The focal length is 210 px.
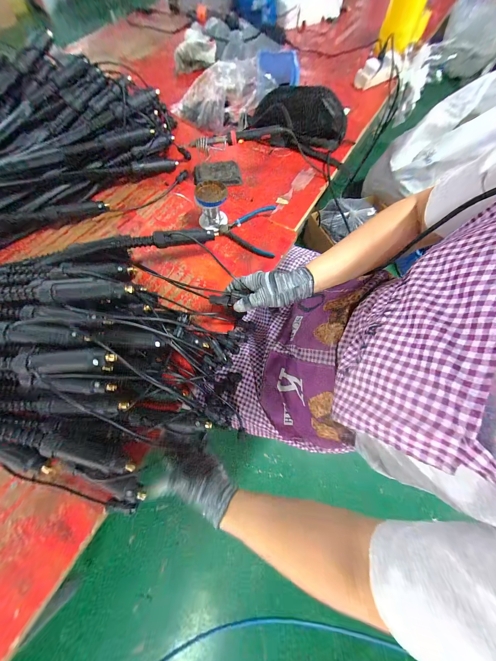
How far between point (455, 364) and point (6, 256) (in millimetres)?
772

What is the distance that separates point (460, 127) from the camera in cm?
102.2

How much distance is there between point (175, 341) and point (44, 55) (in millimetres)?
759

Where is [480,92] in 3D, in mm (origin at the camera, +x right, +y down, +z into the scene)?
(1140, -1168, 1053)

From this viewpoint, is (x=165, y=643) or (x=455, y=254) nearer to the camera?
(x=455, y=254)

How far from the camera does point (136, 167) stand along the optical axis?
51.9 centimetres

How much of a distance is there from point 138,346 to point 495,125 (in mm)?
1756

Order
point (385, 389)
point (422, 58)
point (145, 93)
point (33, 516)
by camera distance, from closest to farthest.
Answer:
1. point (385, 389)
2. point (33, 516)
3. point (145, 93)
4. point (422, 58)

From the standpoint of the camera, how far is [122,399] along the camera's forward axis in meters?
0.316

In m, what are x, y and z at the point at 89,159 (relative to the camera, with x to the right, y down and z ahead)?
(-0.352, -0.380, 0.477)

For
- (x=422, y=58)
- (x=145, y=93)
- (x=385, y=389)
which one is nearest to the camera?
(x=385, y=389)

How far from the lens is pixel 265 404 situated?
0.402 m

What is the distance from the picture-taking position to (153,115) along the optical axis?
515mm

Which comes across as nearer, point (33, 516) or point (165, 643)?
point (33, 516)

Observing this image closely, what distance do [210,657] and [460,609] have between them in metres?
1.246

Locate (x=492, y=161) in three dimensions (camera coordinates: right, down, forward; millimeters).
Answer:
(262, -181, 230)

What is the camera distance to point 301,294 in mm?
335

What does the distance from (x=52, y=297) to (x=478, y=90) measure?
1.954 metres

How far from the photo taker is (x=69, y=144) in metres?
0.459

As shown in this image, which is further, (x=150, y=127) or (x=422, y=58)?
(x=422, y=58)

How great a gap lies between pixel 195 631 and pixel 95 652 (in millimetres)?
363

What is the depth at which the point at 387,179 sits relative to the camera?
3.976 feet

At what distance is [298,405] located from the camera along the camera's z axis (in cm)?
38.6
